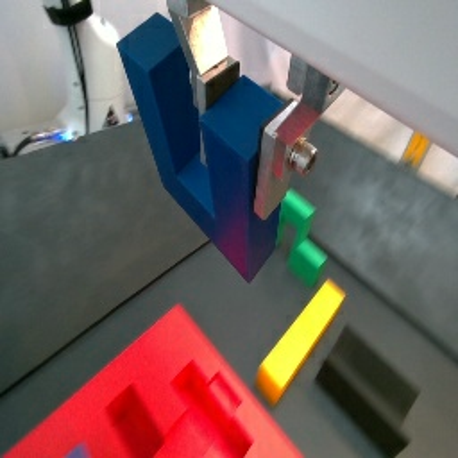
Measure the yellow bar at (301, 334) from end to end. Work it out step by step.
Physical span ≈ 20.3 cm
Opposite edges: (262, 393), (335, 287)
Span in the image = √((335 − 262)² + (393 − 287)²) = 129 px
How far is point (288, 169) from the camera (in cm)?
11.6
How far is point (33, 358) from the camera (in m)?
0.367
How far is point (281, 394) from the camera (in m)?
0.402
